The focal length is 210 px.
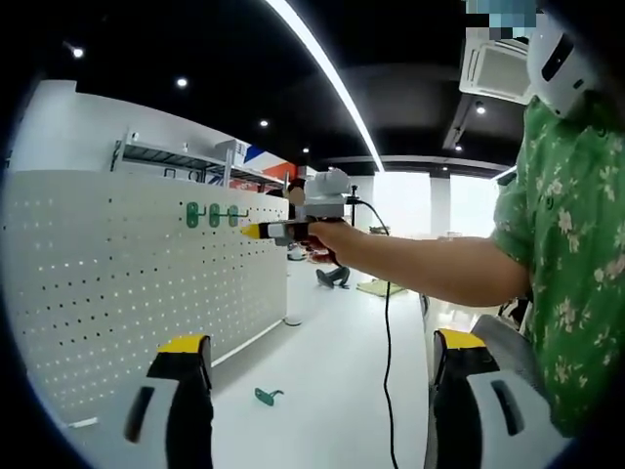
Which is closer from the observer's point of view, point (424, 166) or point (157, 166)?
point (157, 166)

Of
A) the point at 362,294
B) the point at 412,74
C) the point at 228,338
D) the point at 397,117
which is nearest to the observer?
the point at 228,338

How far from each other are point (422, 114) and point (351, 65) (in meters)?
1.682

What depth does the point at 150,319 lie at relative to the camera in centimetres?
22.5

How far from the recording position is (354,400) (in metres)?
0.283

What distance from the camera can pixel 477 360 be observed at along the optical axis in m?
0.059

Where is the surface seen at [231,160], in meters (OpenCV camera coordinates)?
(-1.233, -1.111, 2.574)

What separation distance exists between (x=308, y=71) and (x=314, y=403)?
9.855ft

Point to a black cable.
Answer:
(387, 321)

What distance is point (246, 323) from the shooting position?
449 millimetres

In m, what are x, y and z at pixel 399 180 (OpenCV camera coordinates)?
(2.313, -1.704, 5.447)

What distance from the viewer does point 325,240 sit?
0.306m

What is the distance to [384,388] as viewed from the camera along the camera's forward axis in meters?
0.307

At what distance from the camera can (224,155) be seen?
2.623 m

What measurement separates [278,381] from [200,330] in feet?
0.592

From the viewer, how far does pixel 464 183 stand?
4.743m

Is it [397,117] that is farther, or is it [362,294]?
[397,117]

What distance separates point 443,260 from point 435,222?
575.3 cm

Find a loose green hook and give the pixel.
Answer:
(266, 396)

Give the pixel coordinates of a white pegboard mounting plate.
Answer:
[117,283]
